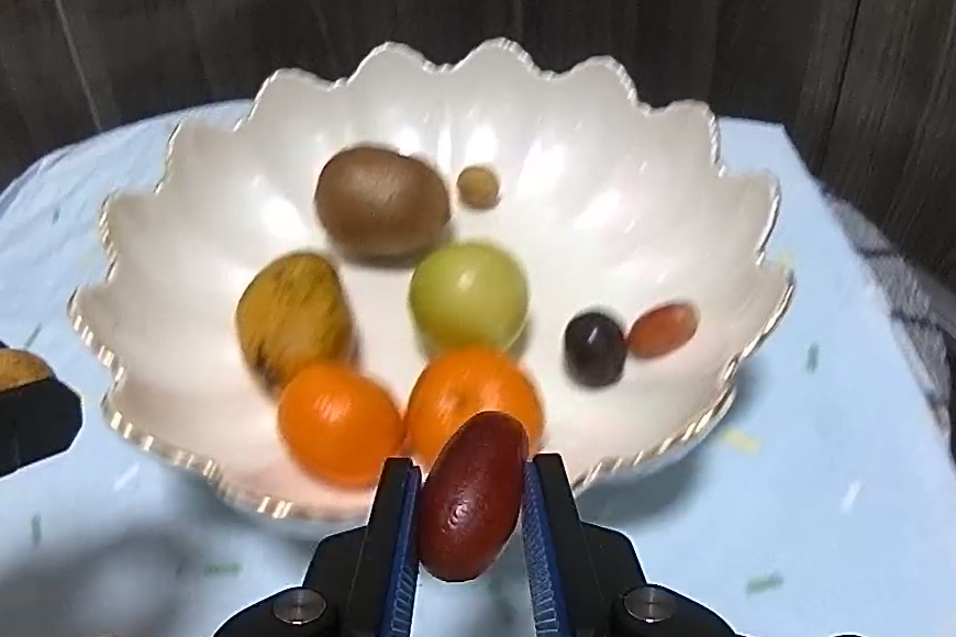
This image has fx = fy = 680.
1. Am I right that the kiwi at [377, 199] is wider than 0.031 meters?
Yep
2. how far the red oblong fruit at [468, 511] from the kiwi at [377, 199]
[meters]
0.208 meters
3. Figure out whether the white bowl at [621, 209] or the red oblong fruit at [468, 511] is nearer the camera.
The red oblong fruit
